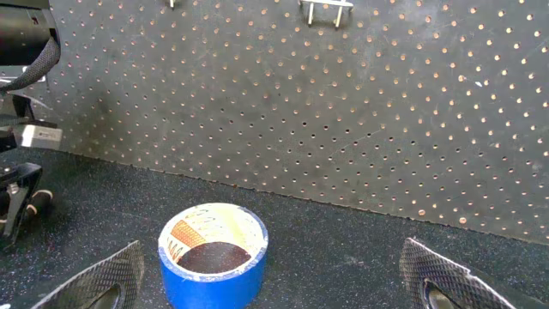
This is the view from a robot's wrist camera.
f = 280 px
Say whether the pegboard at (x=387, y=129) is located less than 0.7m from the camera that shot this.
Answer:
yep
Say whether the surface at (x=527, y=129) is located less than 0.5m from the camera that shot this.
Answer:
yep
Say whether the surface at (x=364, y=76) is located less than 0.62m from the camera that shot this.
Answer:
yep
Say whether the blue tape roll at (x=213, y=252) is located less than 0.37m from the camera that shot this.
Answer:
yep
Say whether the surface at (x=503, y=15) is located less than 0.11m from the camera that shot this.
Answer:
nope
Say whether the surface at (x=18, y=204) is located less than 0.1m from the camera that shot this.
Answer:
nope
